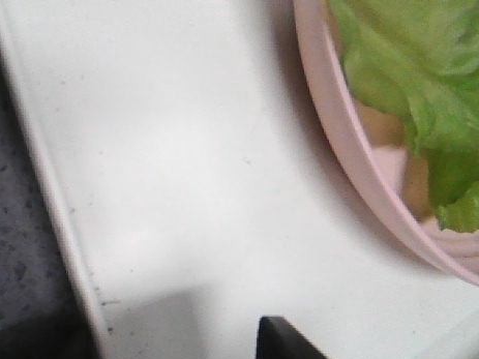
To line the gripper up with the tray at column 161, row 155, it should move 0.001 meters to the left and 0.038 meters up.
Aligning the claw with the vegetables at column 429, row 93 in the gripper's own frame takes 0.085 meters to the right and 0.051 meters up.
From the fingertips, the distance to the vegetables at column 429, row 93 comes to 0.120 meters.
